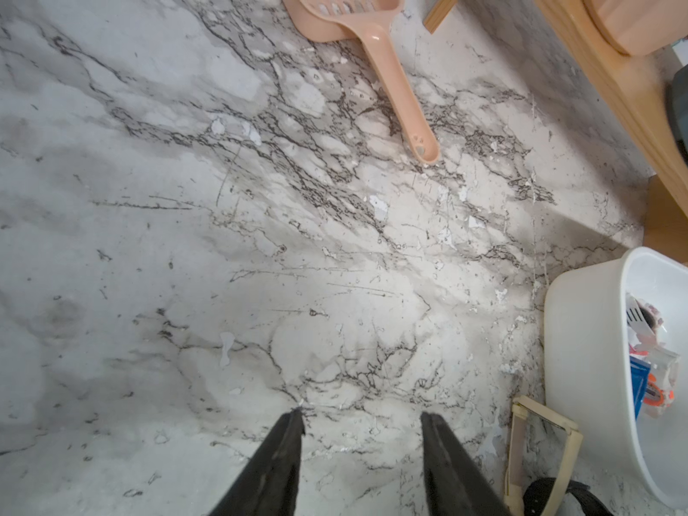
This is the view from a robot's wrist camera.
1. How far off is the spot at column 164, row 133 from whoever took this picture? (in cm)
I'd say 15.7 cm.
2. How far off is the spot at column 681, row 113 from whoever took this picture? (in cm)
I'd say 22.8 cm.
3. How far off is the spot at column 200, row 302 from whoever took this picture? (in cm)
I'd say 14.9 cm.
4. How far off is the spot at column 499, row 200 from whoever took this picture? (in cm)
I'd say 24.7 cm.
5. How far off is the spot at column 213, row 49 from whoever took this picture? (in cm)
I'd say 17.4 cm.
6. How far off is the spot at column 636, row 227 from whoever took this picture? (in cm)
I'd say 33.6 cm.
